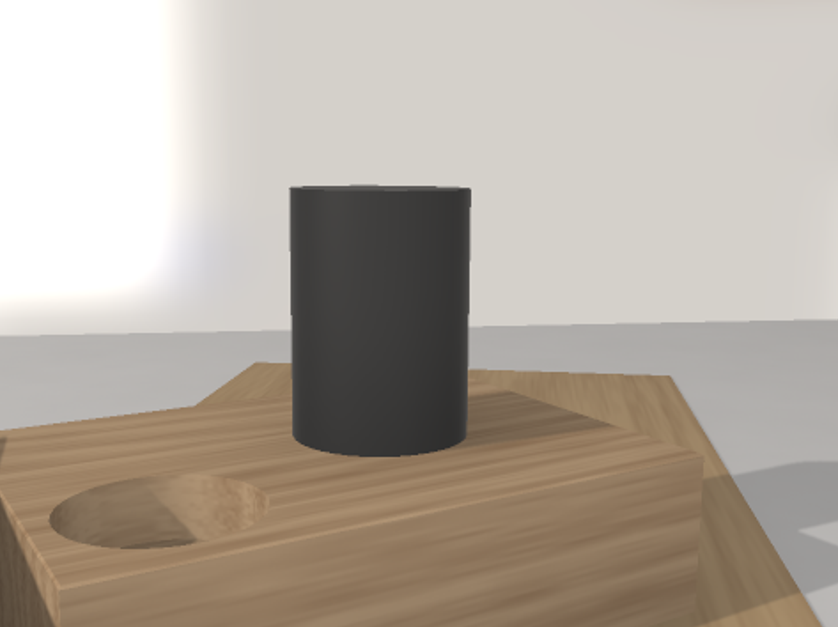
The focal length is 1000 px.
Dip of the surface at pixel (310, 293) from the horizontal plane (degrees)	90
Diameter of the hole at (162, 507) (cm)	4.5
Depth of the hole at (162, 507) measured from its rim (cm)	1.6
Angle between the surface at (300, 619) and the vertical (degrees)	0
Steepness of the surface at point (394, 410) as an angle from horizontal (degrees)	90
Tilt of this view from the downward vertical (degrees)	81
